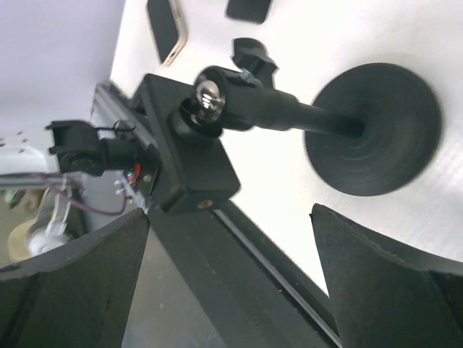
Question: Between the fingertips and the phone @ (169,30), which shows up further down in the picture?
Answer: In the picture, the fingertips appear further down.

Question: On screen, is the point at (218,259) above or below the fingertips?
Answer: In the picture, the point at (218,259) is below the fingertips.

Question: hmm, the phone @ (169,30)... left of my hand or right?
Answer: left

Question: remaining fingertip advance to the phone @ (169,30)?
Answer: 39.6 cm more.

